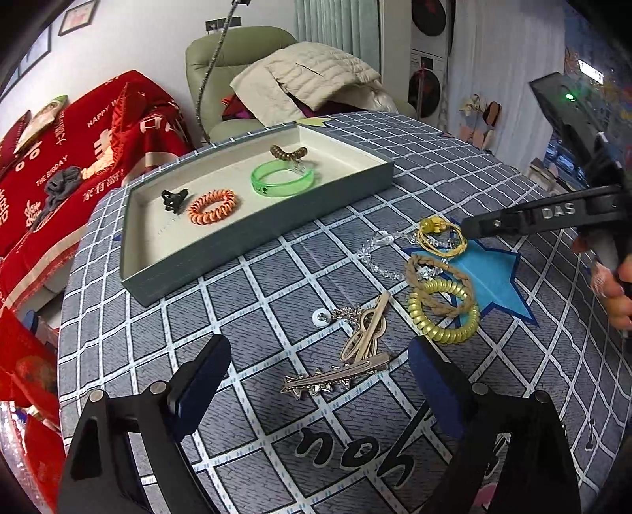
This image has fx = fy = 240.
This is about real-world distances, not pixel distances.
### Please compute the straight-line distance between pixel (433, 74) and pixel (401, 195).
219.1 cm

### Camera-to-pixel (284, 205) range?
19.5 cm

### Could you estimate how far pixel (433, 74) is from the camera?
143.0 cm

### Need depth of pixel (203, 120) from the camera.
85.6 cm

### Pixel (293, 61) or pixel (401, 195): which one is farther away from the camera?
pixel (293, 61)

